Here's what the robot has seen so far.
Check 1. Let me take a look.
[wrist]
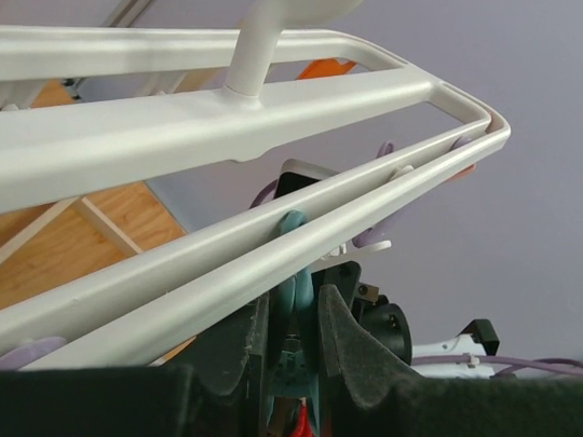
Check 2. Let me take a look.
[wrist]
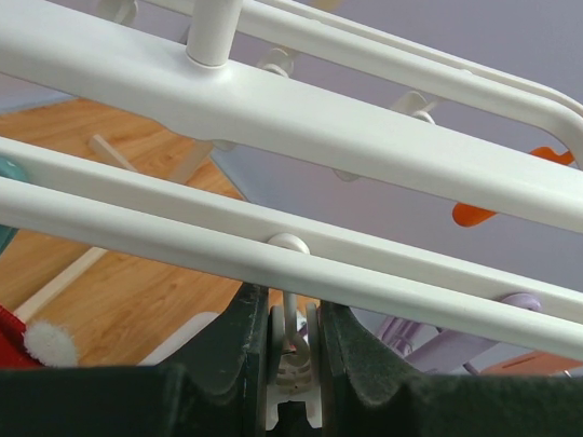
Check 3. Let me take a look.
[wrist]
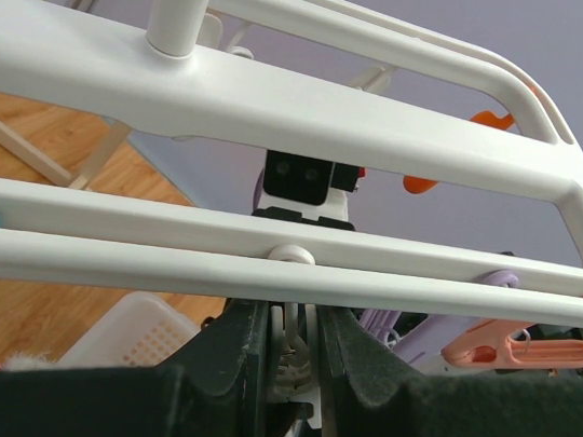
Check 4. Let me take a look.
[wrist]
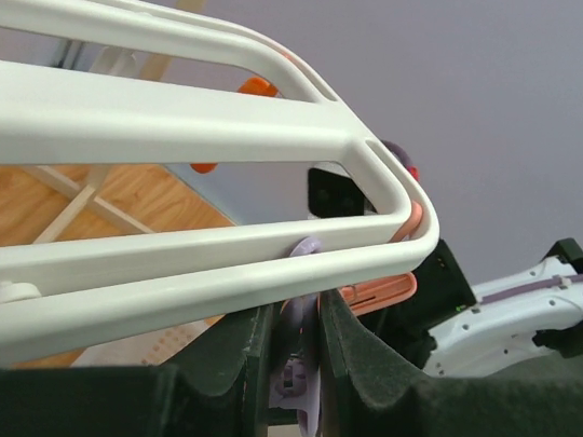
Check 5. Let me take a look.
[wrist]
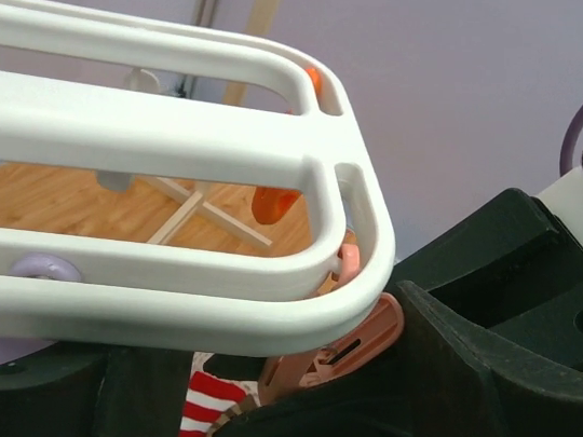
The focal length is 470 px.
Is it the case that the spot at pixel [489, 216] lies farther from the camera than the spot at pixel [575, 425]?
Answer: Yes
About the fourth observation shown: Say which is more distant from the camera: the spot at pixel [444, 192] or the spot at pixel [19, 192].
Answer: The spot at pixel [444, 192]
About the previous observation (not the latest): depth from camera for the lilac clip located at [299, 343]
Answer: 12.7 cm
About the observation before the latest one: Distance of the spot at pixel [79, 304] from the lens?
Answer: 8.3 cm
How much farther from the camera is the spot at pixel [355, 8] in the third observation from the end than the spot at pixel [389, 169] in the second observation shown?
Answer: 5.2 cm
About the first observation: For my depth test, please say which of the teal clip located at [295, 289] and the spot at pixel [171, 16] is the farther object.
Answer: The spot at pixel [171, 16]
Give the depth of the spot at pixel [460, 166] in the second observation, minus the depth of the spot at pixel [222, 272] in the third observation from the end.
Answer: 5.0 cm
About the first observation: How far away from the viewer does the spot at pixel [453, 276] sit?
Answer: 86.0 cm
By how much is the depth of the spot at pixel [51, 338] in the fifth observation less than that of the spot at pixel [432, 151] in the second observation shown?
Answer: 6.1 cm
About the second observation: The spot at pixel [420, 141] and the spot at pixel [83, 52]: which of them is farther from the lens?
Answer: The spot at pixel [420, 141]
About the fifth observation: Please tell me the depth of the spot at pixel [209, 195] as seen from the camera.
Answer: 78.6 cm
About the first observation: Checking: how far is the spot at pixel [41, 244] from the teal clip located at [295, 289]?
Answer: 60.9 cm
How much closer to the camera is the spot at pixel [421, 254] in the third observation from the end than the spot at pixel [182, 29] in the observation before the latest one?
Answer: 5.4 cm
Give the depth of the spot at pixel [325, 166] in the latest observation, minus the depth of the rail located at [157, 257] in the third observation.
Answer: 3.0 cm
